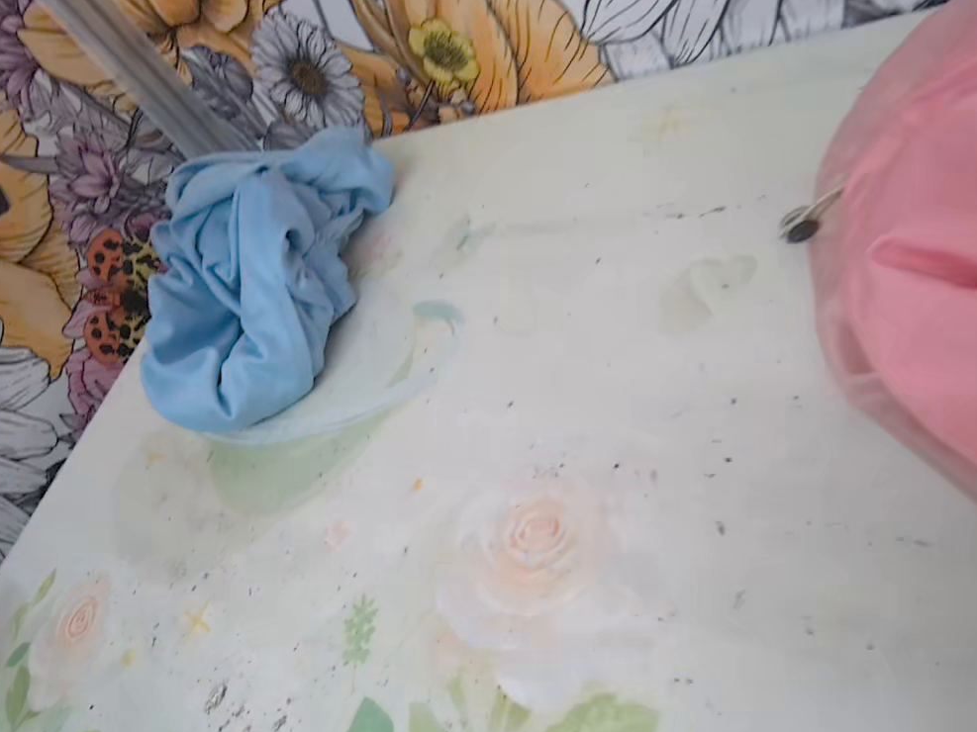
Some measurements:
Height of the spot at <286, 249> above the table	74 millimeters
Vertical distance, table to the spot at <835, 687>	0 millimeters
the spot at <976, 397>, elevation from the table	30 millimeters
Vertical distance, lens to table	280 millimeters
